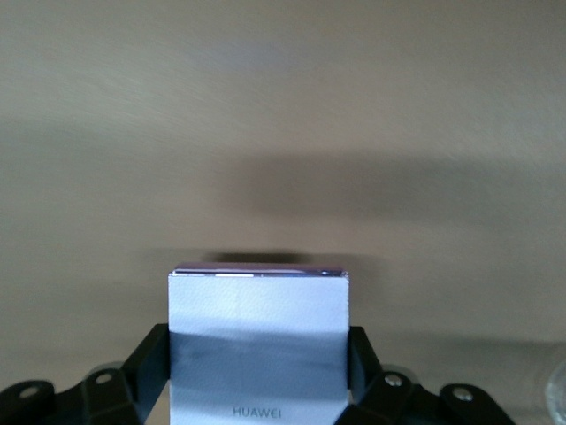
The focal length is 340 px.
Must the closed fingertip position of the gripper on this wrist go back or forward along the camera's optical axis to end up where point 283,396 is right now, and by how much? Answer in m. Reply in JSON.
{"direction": "back", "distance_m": 0.027}

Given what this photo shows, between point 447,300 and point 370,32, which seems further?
point 447,300

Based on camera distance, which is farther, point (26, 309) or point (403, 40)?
point (26, 309)

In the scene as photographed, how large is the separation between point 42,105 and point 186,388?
145 mm

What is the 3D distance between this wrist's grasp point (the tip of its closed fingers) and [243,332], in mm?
30

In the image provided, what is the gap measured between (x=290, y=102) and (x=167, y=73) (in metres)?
0.06

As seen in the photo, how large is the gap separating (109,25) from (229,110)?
0.215 ft

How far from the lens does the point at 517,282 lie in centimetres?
17.6

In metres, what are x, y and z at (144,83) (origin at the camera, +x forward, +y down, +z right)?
(0.159, -0.061, -0.066)

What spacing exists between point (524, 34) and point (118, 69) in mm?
186

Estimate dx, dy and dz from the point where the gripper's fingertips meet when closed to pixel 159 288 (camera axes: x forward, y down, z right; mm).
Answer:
(16, -21, -55)

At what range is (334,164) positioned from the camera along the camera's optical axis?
165 mm

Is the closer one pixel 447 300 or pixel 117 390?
pixel 117 390

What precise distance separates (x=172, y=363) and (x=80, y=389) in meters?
0.04

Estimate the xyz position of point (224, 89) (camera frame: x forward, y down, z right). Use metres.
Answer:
(0.159, -0.058, -0.028)

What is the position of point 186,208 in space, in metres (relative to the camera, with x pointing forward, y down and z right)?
(0.171, -0.003, -0.049)

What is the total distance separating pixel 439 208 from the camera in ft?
0.55

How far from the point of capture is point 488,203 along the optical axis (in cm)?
16.8

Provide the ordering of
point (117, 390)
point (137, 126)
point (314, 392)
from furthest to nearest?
point (137, 126) → point (314, 392) → point (117, 390)

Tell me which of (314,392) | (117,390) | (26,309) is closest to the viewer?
(117,390)

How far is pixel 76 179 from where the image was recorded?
16.8 cm

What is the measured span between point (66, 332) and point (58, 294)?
2.2 cm

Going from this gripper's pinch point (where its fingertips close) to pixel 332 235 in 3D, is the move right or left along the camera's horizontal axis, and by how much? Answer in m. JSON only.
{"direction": "right", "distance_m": 0.035}

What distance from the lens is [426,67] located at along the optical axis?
156 mm

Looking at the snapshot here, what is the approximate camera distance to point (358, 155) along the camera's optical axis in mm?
164

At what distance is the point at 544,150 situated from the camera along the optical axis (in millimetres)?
162

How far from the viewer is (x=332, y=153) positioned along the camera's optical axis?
164 mm
